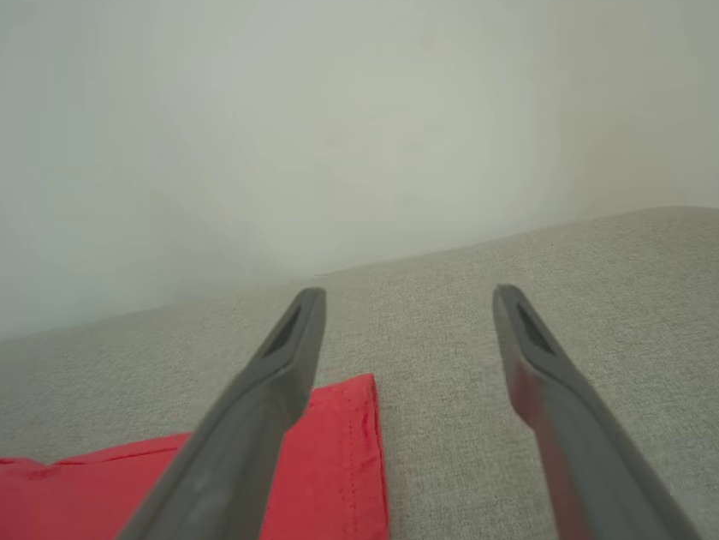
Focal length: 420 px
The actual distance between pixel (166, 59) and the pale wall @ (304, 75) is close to 134 mm.
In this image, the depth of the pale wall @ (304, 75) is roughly 443 mm.
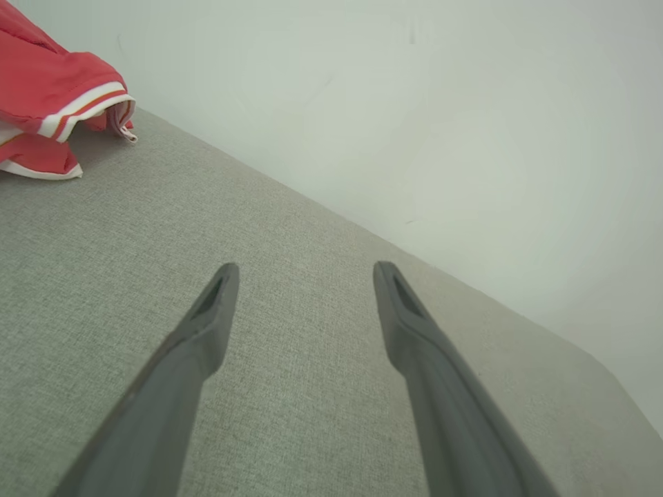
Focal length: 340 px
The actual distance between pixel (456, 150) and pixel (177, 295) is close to 550 mm.
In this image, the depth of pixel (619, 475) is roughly 347 mm.
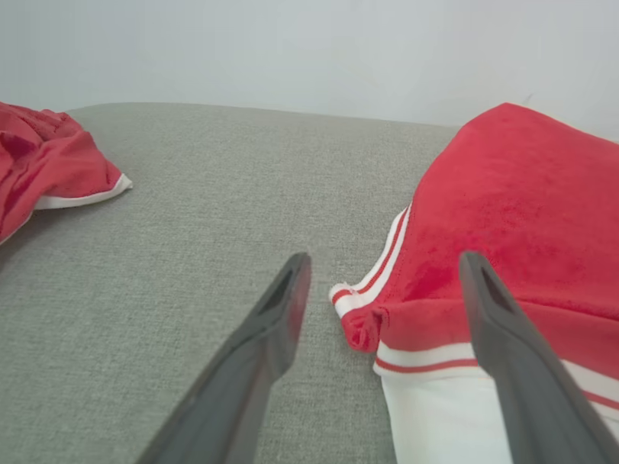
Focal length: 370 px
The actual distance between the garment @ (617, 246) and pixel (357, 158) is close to 211 mm.
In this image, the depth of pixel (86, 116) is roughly 469 mm.
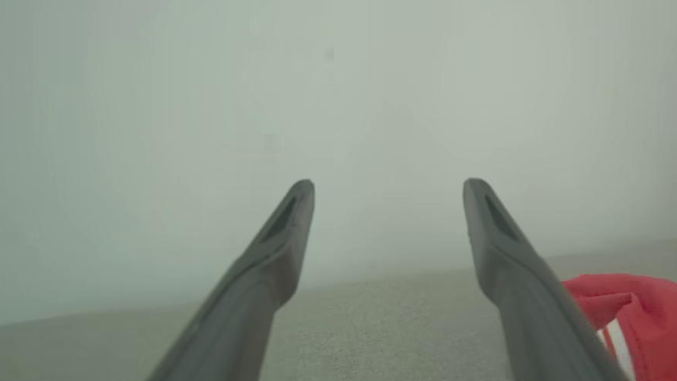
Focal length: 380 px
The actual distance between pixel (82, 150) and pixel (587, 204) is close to 758 mm.
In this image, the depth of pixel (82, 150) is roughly 502 mm.
